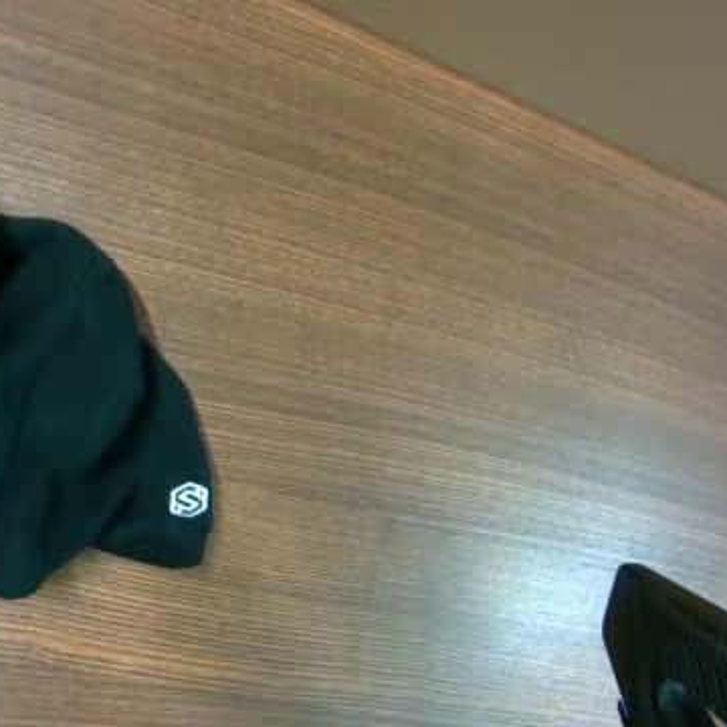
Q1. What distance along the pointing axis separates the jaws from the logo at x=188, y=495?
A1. 0.183m

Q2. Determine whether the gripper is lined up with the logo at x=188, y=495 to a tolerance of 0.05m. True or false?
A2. False

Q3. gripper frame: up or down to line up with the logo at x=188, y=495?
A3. Down

